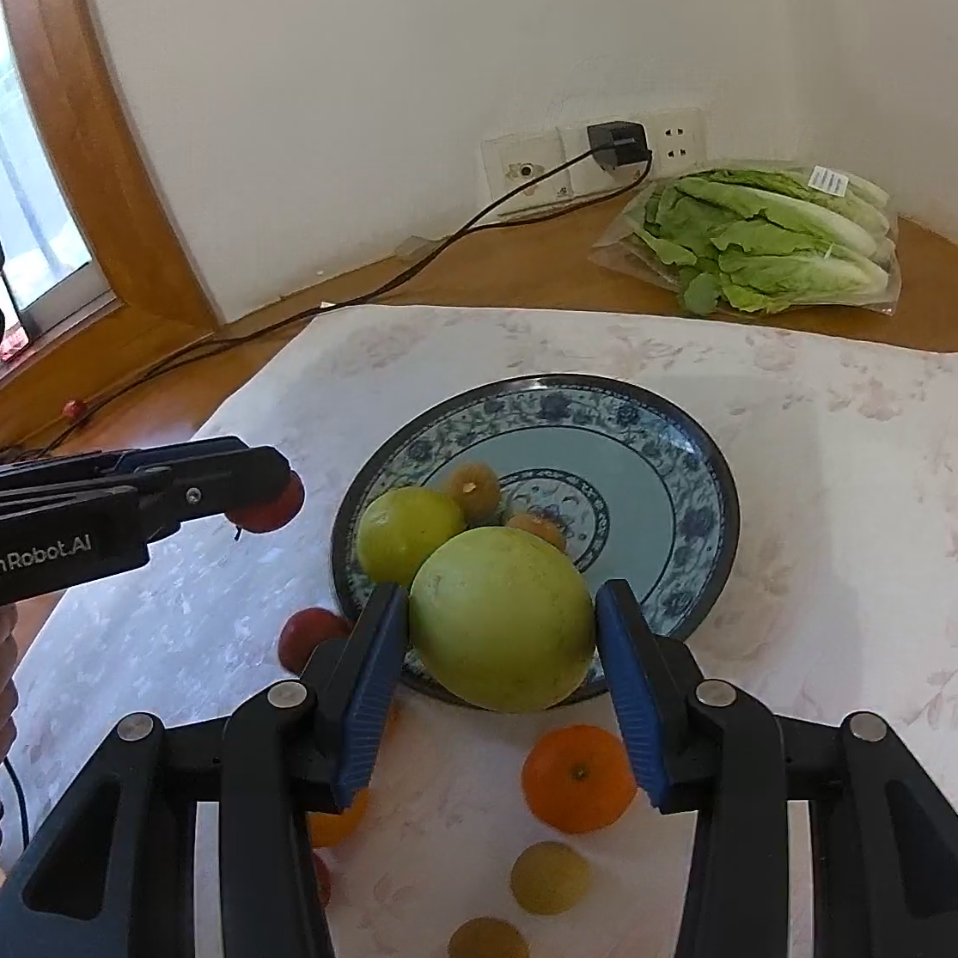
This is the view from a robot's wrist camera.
Operator: Which way does the red fruit near (311, 626) travel if it's shoved outward, away from the photo's middle, right or left?
[A] left [B] right
Robot: A
Operator: Someone ordered these by distance from the lens, farthest first: the red fruit near (311, 626), then the green apple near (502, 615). Is that wrong or correct?
[A] correct [B] wrong
Robot: A
Operator: Moving the red fruit near (311, 626) and the green apple only sideways so that one eclipses the other as seen from the camera, which does the eclipsing, the red fruit near (311, 626) or the green apple?
[A] the red fruit [B] the green apple
Robot: B
Operator: If this photo were rotated a full 360 degrees, would the orange near (578, 777) end up to the left or right of the red fruit near (311, 626)?
[A] left [B] right
Robot: B
